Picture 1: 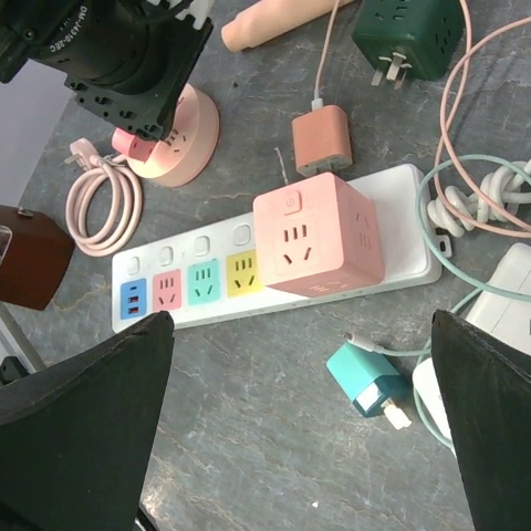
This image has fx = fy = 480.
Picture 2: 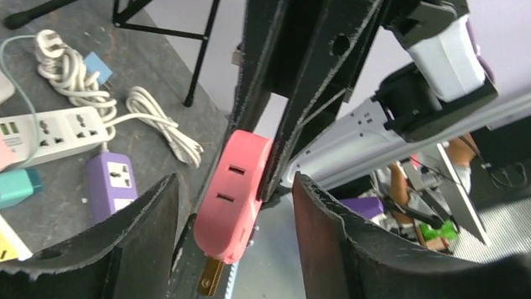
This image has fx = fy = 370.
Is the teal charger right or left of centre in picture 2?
Left.
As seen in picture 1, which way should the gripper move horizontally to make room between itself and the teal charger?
Left.
